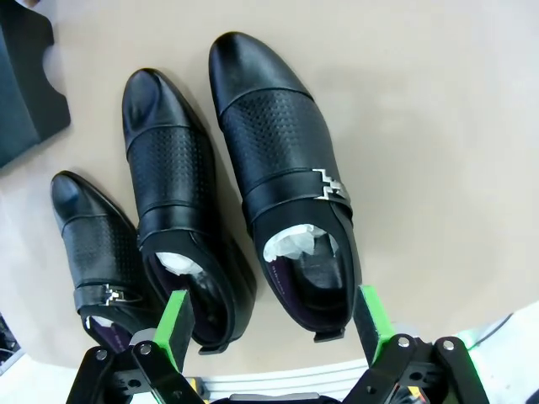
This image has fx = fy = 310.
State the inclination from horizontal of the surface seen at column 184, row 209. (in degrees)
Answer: Around 58°.
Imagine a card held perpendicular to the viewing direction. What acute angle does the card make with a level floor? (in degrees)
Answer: Around 18°.
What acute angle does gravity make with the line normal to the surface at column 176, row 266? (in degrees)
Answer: Around 38°.
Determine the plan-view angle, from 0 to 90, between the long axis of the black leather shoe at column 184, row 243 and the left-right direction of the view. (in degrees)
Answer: Around 74°.
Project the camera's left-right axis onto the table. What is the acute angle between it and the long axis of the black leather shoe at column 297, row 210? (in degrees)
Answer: Around 67°.
